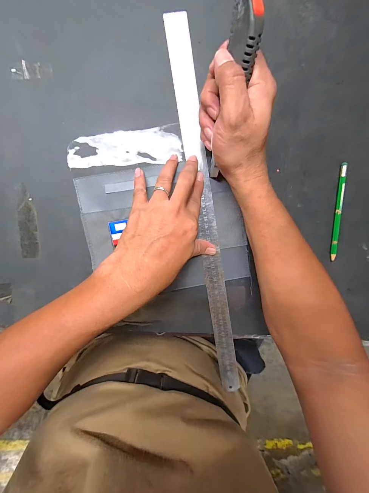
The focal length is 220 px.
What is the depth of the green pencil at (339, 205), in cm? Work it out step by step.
Edge pixels: (344, 162), (332, 261)
Actual size across the view ≈ 14.5 cm
Apparent size = √((344 − 332)² + (261 − 162)²) = 100 px
Distance = focal length × actual size ÷ apparent size = 220 × 14.5 ÷ 100 = 31.9 cm
